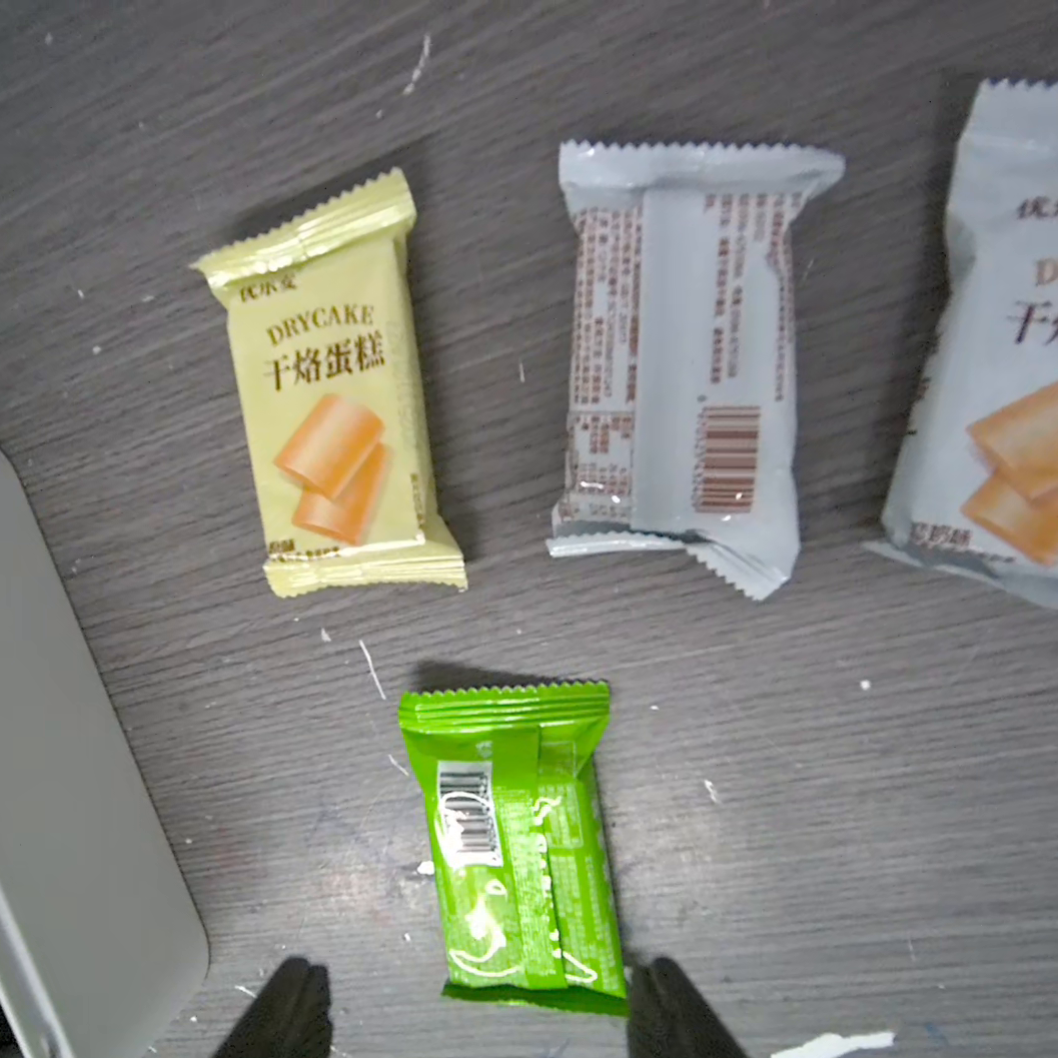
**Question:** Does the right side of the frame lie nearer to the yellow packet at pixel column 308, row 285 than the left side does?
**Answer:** no

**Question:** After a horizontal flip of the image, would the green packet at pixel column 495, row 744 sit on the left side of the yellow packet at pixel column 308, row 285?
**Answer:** yes

